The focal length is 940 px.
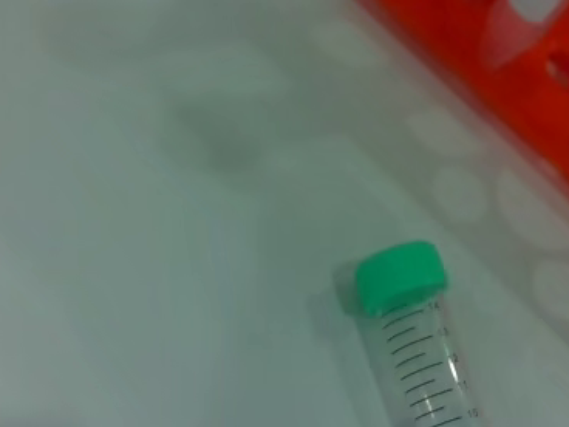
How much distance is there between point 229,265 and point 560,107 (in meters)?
0.107

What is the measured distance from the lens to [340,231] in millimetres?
233

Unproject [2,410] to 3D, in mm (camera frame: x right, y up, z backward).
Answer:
(-56, -39, -193)

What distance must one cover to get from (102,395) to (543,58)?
0.504 ft

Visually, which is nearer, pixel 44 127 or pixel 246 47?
pixel 44 127

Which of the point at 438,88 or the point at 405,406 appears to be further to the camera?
the point at 438,88

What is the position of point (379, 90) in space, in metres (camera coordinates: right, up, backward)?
(0.026, 0.034, -0.256)

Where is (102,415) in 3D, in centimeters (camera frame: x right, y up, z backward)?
(-3.7, -4.1, -19.8)

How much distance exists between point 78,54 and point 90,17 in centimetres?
1.2

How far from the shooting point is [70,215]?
0.215 metres

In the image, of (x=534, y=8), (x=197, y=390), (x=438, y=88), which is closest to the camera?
(x=197, y=390)

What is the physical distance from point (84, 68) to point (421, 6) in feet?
0.309

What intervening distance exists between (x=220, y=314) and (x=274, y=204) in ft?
0.106

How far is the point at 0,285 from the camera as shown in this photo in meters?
0.203

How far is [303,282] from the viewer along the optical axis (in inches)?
8.82

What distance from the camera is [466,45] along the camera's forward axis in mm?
260

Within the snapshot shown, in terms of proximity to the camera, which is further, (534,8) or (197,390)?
(534,8)

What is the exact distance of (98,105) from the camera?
0.229 m

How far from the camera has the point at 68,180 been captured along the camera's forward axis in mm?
218

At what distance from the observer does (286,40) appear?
25.4cm

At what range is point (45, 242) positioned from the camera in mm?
210

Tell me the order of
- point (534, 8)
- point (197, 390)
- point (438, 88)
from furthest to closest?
point (438, 88), point (534, 8), point (197, 390)

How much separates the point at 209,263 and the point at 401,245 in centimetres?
4.5
